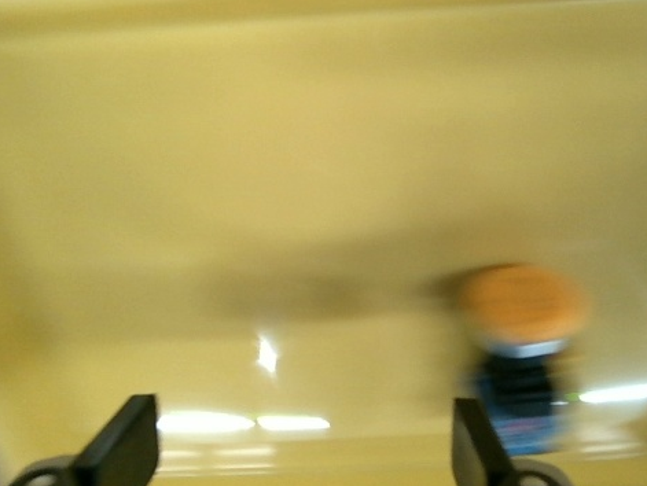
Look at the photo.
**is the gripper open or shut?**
the gripper is open, with its two fingers spread well apart.

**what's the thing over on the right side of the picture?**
it's a blurry object with a round orange top and a dark and blue lower part.

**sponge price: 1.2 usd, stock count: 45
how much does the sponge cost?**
the sponge costs 1.2 usd.

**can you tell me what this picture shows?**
it's a blurry view of a shiny yellow surface with an orange-topped object on it and two dark gripper fingers at the bottom edge.

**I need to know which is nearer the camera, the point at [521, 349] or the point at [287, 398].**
The point at [521, 349]

